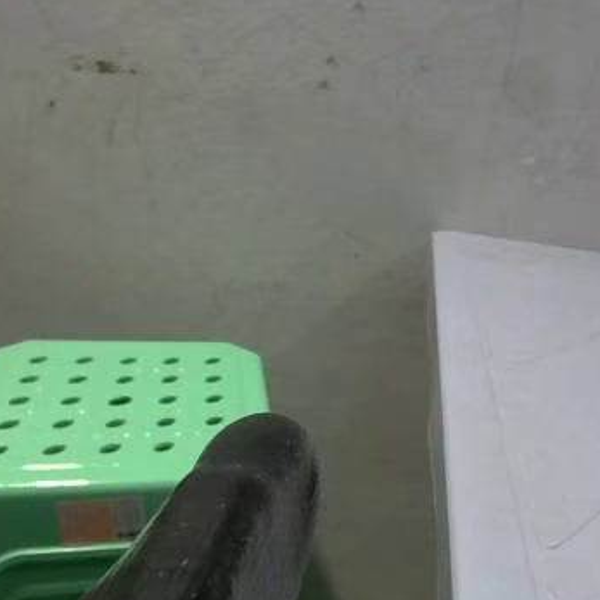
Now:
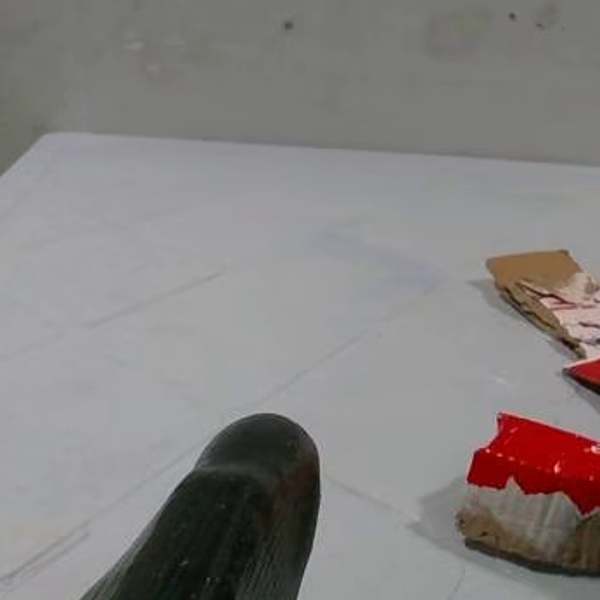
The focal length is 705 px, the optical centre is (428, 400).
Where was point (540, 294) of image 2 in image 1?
out of view
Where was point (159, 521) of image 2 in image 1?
on the gripper
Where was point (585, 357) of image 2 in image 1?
out of view
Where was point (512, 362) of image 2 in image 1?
out of view
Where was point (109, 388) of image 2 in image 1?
out of view
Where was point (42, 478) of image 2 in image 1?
out of view
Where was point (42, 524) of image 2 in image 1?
out of view
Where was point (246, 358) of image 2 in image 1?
out of view
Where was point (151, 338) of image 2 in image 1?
out of view
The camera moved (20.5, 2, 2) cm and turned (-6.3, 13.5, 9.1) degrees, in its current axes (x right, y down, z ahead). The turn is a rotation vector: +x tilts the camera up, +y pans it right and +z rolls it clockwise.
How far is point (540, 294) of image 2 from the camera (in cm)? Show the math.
Match in image 1: out of view, so can't triangulate
Depth by eye: about 41.4 cm
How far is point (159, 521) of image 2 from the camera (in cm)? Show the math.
Match in image 1: it moves with the camera, so can't triangulate
Depth by eye: about 7.2 cm
